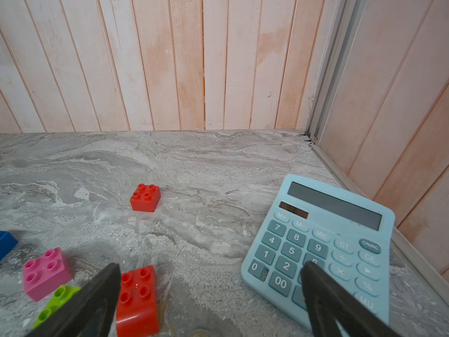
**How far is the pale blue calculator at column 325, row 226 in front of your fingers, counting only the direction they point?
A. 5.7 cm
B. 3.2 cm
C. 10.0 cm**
C

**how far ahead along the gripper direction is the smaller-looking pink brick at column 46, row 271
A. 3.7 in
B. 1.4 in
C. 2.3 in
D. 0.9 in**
C

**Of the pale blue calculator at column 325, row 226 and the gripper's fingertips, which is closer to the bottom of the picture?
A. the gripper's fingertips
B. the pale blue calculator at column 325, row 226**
A

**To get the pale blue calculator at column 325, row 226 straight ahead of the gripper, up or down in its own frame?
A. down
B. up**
A

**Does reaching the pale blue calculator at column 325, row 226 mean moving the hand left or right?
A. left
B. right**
B

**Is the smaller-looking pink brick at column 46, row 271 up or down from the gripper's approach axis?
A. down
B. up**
A

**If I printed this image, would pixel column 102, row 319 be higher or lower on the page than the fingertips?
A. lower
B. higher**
A

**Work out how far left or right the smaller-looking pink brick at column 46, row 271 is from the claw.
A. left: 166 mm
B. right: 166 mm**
A

